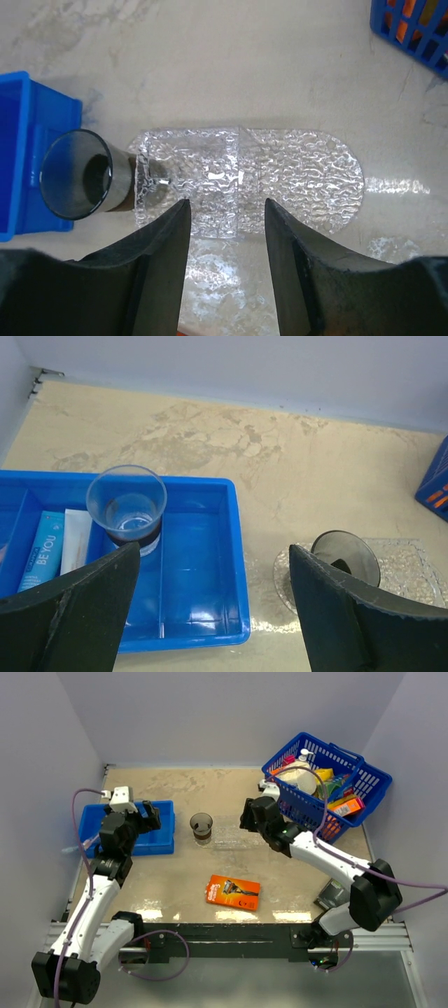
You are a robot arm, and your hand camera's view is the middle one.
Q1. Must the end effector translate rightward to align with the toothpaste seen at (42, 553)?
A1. no

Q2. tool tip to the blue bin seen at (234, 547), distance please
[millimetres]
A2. roughly 173 mm

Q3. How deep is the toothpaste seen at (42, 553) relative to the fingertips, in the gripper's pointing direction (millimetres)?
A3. roughly 95 mm

